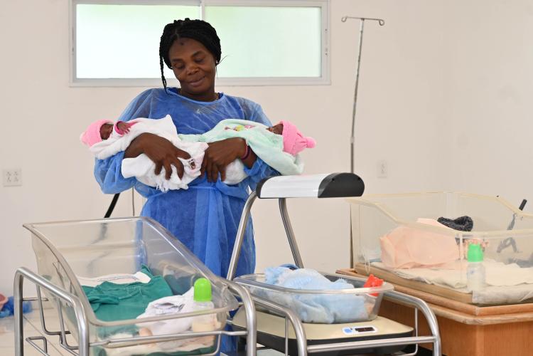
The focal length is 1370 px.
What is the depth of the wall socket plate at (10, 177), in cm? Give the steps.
Endpoints: (1, 177), (22, 177)
Actual span ≈ 10.3 cm
Apparent span = 22 - 1 = 21 px
Distance = focal length × actual span / apparent span = 1370 × 10.3 / 21 = 672.0 cm
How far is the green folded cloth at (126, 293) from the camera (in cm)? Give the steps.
Endpoints: (91, 306), (168, 283)
Actual span ≈ 20.8 cm
Apparent span = √((168 - 91)² + (306 - 283)²) = 80 px
Distance = focal length × actual span / apparent span = 1370 × 20.8 / 80 = 356.2 cm
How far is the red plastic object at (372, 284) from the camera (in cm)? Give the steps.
Endpoints: (377, 277), (369, 295)
Actual span ≈ 5.1 cm
Apparent span = √((377 - 369)² + (295 - 277)²) = 20 px
Distance = focal length × actual span / apparent span = 1370 × 5.1 / 20 = 349.3 cm
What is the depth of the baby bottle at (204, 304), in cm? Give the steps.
Endpoints: (204, 277), (204, 331)
Actual span ≈ 13.1 cm
Apparent span = 331 - 277 = 54 px
Distance = focal length × actual span / apparent span = 1370 × 13.1 / 54 = 332.4 cm
